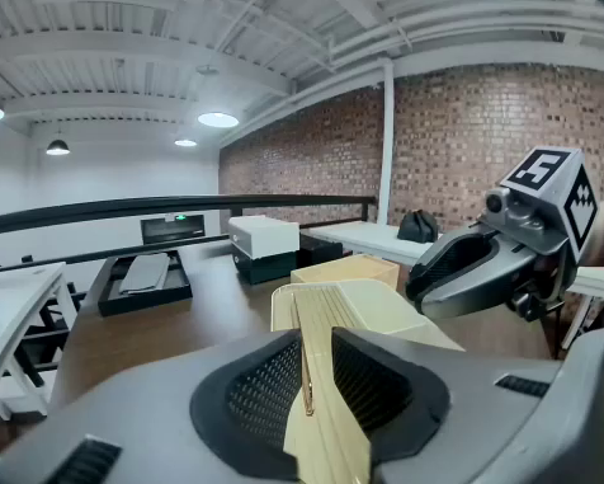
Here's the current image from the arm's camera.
Which is further off, the surface at (225, 225) or the surface at (207, 151)?

the surface at (225, 225)

distance the surface at (457, 329) and the surface at (203, 106)
Give it in meters.

4.75m

i need the depth for the surface at (203, 106)
Give it in meters.

3.19m

